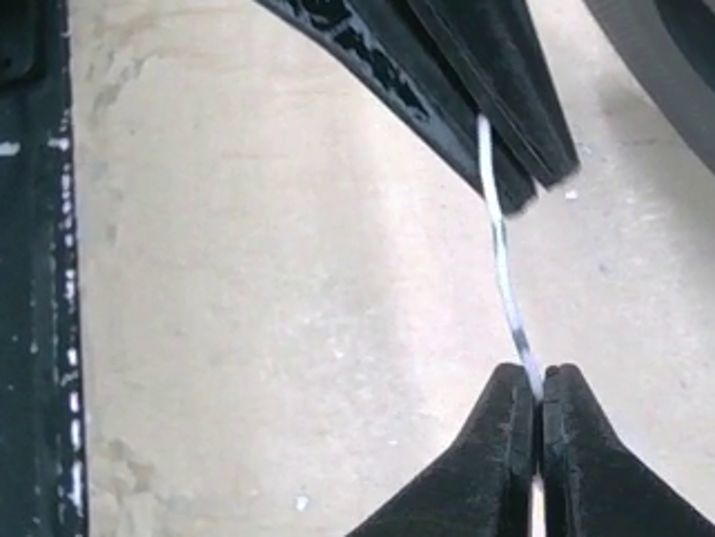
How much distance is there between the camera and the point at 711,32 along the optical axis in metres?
0.29

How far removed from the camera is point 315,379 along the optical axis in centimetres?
41.4

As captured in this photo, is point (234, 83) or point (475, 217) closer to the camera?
point (475, 217)

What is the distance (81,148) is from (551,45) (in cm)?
23.5

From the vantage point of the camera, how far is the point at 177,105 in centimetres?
48.9

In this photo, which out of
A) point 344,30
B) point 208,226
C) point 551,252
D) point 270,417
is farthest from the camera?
point 208,226

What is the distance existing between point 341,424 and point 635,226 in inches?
5.68

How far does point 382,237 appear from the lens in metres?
0.42

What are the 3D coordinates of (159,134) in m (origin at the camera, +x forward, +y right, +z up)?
(0.487, -0.091, 0.063)

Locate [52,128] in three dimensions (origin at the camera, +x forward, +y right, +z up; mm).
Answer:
(511, -145, 68)

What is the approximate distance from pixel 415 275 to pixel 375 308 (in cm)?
2.2

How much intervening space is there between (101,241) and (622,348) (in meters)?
0.25

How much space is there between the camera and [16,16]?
0.53 meters

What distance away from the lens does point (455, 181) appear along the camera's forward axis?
41.7 cm

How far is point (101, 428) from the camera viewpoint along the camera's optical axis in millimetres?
447

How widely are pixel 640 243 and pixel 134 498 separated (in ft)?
0.78

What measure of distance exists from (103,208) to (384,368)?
0.17 metres

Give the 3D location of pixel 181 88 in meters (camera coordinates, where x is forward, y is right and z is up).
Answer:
(0.491, -0.081, 0.086)

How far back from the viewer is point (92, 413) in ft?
1.48

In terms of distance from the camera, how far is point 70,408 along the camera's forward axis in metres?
0.45

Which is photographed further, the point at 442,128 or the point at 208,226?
the point at 208,226

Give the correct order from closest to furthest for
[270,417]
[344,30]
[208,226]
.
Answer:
[344,30]
[270,417]
[208,226]

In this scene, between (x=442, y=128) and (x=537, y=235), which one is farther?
(x=537, y=235)
